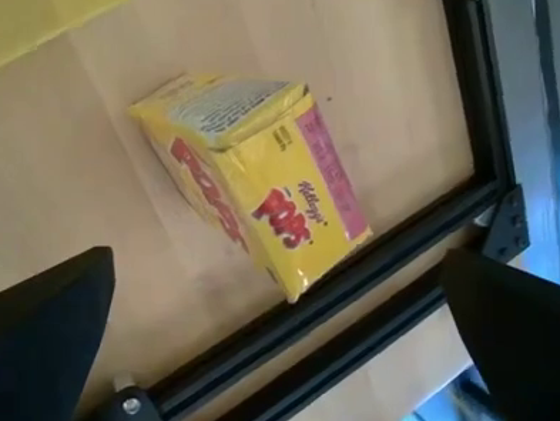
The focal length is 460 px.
Q1. depth from camera for the yellow carton @ (257, 180)
A1. Maybe 15.3 cm.

Q2. Which object lies further away from the lens, the point at (402, 186) or the point at (60, 348)?
A2. The point at (402, 186) is farther.

Q3. Tell me if the point at (126, 290) is nearer to the camera than 10 cm.
A3. No

Q4. Is the distance from the camera to the point at (140, 324) smaller than the distance from the camera to the point at (338, 249)?
A4. No

Q5. Estimate the distance between the camera and the point at (89, 176).
A5. It's 24.1 cm away.

Q6. camera to the point at (177, 80) distance pls
A6. 24.7 cm or so.

Q7. Please compute the straight-line distance between the yellow carton @ (257, 180) and the point at (140, 324).
A7. 16.8 cm

